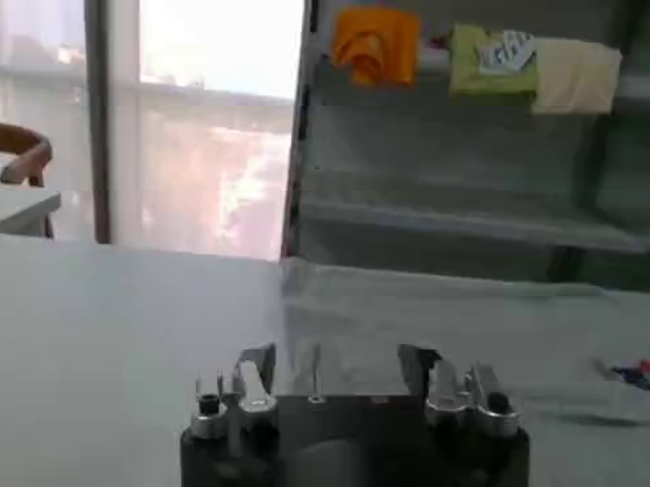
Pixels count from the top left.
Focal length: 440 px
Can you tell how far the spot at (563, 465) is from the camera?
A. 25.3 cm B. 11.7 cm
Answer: A.
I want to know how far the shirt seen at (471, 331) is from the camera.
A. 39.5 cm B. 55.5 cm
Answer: A.
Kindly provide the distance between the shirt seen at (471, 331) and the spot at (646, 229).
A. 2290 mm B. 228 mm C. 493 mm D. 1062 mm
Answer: D.
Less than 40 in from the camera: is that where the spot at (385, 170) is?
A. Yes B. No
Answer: B.
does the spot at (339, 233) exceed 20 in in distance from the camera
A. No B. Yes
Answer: B.
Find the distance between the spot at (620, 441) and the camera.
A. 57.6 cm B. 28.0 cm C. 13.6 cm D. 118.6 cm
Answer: B.
